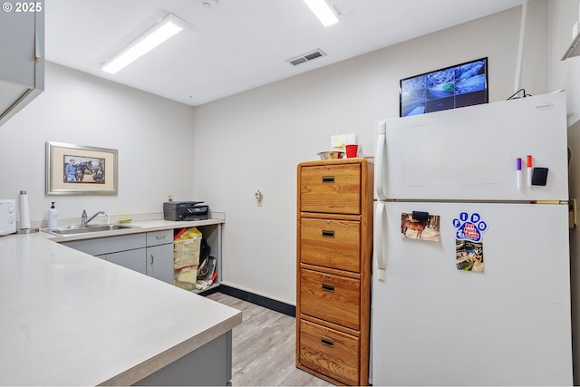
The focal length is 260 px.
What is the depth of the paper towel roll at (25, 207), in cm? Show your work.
Edges: (23, 190), (25, 230)
Physical size ≈ 34.6 cm
Apparent size = √((25 − 23)² + (230 − 190)²) = 40 px
Distance = focal length × physical size / apparent size = 260 × 34.6 / 40 = 224.9 cm
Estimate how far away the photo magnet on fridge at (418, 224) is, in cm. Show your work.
Edges: (400, 226), (440, 226)
Physical size ≈ 23.2 cm
Apparent size = 440 − 400 = 40 px
Distance = focal length × physical size / apparent size = 260 × 23.2 / 40 = 150.8 cm
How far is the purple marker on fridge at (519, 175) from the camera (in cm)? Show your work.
Edges: (519, 157), (519, 189)
Physical size ≈ 16.0 cm
Apparent size = 189 − 157 = 32 px
Distance = focal length × physical size / apparent size = 260 × 16.0 / 32 = 130.0 cm
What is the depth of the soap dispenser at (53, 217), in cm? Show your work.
Edges: (53, 201), (53, 230)
Physical size ≈ 27.7 cm
Apparent size = 230 − 201 = 29 px
Distance = focal length × physical size / apparent size = 260 × 27.7 / 29 = 248.3 cm
